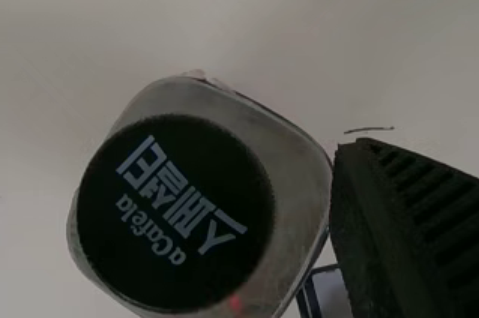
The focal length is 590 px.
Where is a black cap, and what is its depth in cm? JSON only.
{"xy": [174, 200], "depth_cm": 11.3}
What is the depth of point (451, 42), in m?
0.276
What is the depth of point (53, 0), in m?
0.302
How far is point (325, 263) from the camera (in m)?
0.266
